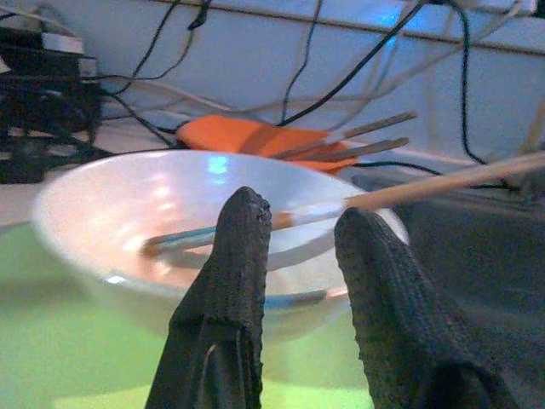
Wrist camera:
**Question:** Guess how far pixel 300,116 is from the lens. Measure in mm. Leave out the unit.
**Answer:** 499

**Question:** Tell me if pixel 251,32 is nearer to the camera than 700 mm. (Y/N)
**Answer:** Y

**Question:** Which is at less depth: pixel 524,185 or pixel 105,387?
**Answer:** pixel 105,387

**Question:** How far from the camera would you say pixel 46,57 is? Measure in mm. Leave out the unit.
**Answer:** 441

